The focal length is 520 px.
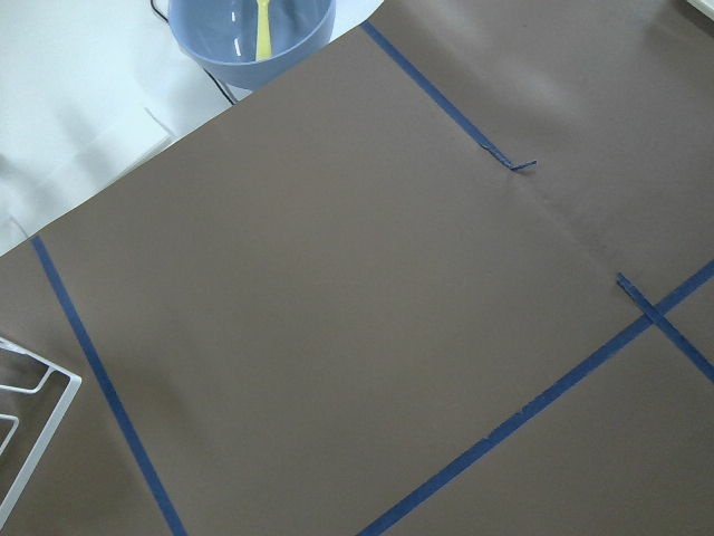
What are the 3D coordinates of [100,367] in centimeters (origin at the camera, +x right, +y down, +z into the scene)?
(-22.2, 8.4, 45.0)

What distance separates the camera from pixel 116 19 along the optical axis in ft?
2.351

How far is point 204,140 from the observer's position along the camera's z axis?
51.6cm

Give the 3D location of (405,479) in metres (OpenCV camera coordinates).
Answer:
(0.036, 0.156, 0.390)

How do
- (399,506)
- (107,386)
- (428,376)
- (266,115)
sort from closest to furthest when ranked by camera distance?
(399,506)
(428,376)
(107,386)
(266,115)

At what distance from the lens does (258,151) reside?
1.653 feet

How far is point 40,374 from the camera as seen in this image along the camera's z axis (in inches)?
17.79

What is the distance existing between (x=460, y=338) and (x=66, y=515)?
1.130 feet

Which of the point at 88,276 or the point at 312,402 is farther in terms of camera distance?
the point at 88,276

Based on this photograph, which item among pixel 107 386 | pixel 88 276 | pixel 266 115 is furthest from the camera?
pixel 266 115

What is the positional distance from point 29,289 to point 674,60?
2.097 feet

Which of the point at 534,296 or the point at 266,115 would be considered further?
the point at 266,115

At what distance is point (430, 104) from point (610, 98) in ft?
0.539

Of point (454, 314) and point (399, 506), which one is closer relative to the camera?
point (399, 506)

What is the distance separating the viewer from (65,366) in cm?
45.4

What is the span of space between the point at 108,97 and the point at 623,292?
25.21 inches

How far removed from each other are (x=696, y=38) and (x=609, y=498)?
0.424 meters

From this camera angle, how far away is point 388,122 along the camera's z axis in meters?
0.497

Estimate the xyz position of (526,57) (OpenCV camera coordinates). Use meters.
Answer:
(0.163, -0.207, 0.502)

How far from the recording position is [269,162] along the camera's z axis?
0.498 meters

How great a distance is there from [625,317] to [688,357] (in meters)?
0.052

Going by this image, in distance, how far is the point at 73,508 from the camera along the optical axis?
0.412 metres

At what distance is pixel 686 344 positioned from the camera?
39.6cm
